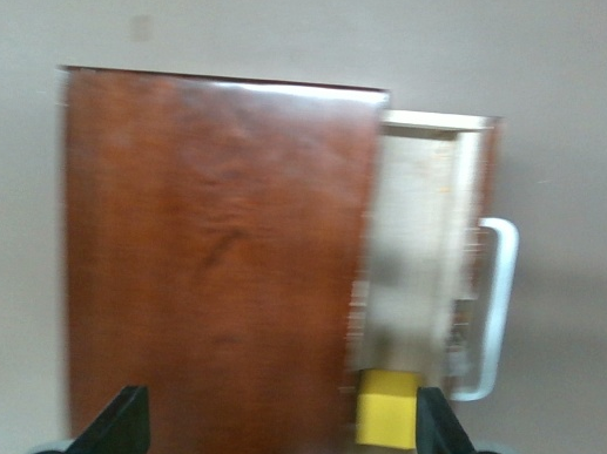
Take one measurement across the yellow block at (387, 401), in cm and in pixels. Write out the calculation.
Real size: about 6.4 cm
Opposite edges: (383, 446), (390, 371)
Size in the image = sqrt((390 - 383)^2 + (446 - 371)^2) = 75 px
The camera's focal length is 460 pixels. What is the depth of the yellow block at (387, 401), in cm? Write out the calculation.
Depth = focal length * real size / size in the image = 460 * 6.4 / 75 = 39.3 cm
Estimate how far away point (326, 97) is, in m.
0.327
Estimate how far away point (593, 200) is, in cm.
49.4
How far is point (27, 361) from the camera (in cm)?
67.4
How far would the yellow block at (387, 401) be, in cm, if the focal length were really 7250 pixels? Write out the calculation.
Depth = focal length * real size / size in the image = 7250 * 6.4 / 75 = 618.7 cm
